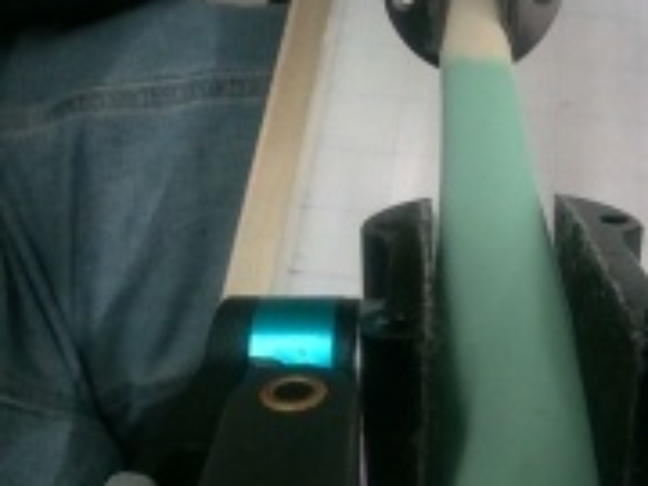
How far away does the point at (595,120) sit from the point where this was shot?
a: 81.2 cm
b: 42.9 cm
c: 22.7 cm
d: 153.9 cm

c

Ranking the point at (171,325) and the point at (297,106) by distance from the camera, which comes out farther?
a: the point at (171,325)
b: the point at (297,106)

a

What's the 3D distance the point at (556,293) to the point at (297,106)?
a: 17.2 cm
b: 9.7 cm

a

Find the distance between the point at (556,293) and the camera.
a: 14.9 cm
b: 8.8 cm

b

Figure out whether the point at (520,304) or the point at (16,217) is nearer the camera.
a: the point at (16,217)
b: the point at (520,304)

b

